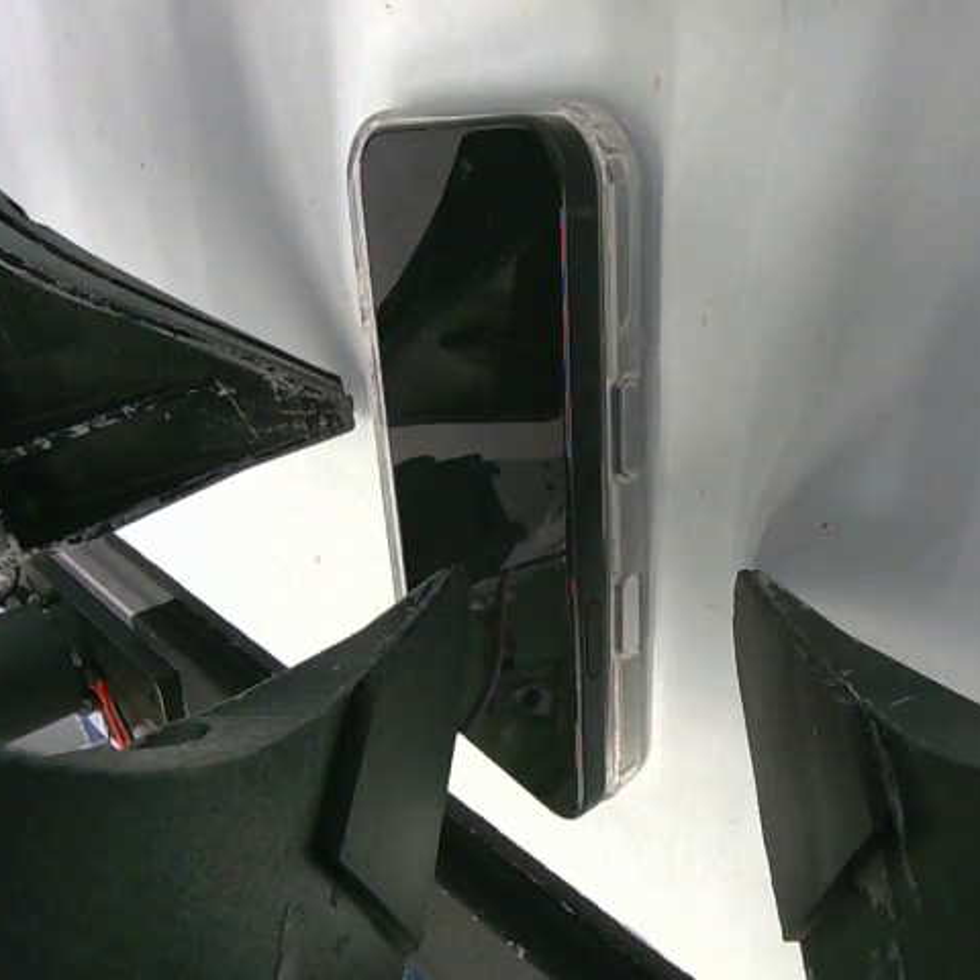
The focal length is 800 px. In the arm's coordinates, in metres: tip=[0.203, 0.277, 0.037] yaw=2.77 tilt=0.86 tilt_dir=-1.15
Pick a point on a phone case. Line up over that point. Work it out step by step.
Phone case: pixel (627, 725)
Going straight down, the gripper lands at: (666, 552)
Error right in the picture ≈ -0.005 m
Error up in the picture ≈ -0.040 m
Picture right, in the arm's axes = (cos(yaw), sin(yaw)) = (cos(2.77), sin(2.77)) = (-0.932, 0.363)
Picture up, in the arm's axes = (-sin(yaw), cos(yaw)) = (-0.363, -0.932)
Move = error right × picture right + error up × picture up = -0.005 × (-0.932, 0.363) + (-0.040) × (-0.363, -0.932) = (0.019, 0.035) m
New position = tip + move = (0.203, 0.277) + (0.019, 0.035) = (0.222, 0.312) m
Length of the move = √(0.019² + 0.035²) = 0.040 m
Lined up before moving (within 0.02 m)? 0.040 ≥ 0.02, so no
